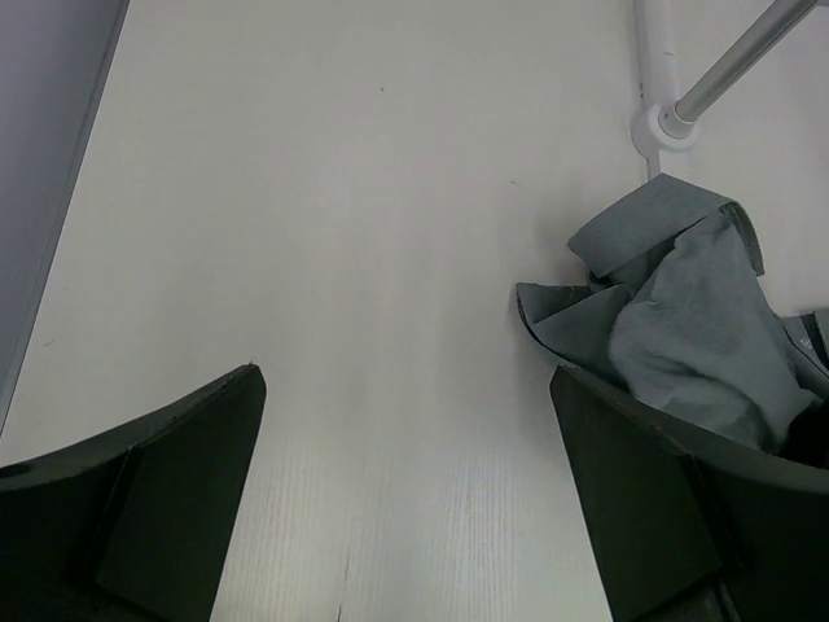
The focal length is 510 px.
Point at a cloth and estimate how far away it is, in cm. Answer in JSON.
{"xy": [671, 320], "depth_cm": 33.4}
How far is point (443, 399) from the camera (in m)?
0.426
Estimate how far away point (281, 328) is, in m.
0.431
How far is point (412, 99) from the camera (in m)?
0.501
